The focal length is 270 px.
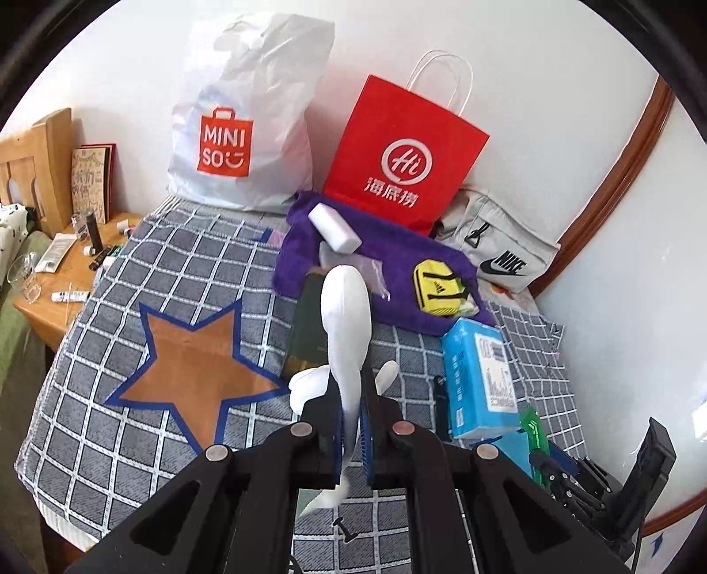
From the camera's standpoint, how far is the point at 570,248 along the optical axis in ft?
2.021

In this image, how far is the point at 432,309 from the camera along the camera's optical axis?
0.395 metres

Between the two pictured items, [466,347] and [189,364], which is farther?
[466,347]

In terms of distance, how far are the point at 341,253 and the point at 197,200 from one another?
261mm

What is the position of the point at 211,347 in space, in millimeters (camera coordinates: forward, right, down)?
(260, -146, 43)

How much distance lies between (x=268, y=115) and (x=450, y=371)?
16.30 inches

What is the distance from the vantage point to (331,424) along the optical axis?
8.1cm

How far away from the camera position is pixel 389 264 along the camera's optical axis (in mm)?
455

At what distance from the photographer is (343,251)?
0.401 metres

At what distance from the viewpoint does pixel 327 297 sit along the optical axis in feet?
0.307

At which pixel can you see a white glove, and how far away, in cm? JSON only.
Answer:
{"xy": [347, 322], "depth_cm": 9.0}

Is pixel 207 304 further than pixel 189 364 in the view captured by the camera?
Yes

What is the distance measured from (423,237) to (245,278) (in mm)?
343

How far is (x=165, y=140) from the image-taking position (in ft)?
1.374

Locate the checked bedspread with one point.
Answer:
(106,424)

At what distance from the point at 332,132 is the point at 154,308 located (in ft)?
1.434

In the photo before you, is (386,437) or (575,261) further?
(575,261)

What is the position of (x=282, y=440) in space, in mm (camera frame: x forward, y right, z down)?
(70, -19, 38)

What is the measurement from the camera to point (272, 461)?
61 millimetres
